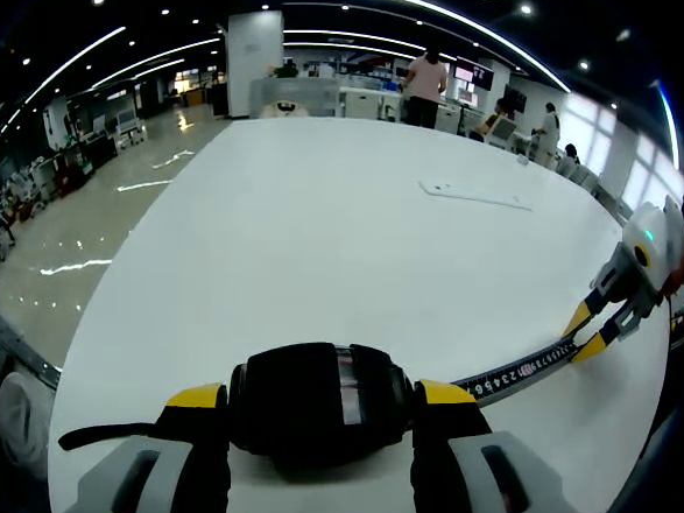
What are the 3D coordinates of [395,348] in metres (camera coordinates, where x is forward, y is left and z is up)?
(0.184, -0.043, -0.072)

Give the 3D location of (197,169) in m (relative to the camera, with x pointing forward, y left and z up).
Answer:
(0.404, 0.280, 0.173)

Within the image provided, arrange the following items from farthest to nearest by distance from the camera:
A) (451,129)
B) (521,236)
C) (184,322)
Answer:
(451,129) > (521,236) > (184,322)

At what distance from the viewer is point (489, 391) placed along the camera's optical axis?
14.7 centimetres

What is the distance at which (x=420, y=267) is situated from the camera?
25.5 cm

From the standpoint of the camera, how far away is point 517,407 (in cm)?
14.1

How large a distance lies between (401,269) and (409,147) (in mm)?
477

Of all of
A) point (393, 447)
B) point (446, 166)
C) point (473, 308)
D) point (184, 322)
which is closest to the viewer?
point (393, 447)

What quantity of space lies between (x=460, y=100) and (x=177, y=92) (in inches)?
244.31

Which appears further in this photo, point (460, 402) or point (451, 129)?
point (451, 129)

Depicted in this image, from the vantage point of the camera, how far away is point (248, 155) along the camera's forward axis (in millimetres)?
458

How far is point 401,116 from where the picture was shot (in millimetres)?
2813

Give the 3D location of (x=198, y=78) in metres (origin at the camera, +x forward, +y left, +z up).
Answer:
(4.058, 3.372, 4.355)

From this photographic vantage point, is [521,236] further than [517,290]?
Yes

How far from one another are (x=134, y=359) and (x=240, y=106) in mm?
5743

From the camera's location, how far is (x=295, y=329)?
0.19 metres

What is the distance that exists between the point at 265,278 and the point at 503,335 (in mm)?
242

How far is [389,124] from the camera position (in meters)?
0.81

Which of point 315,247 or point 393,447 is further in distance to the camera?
point 315,247

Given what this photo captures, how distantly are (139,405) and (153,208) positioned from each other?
0.30m

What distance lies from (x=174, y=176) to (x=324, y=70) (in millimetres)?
4315

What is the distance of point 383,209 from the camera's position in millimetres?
336

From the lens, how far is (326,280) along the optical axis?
23.0 centimetres
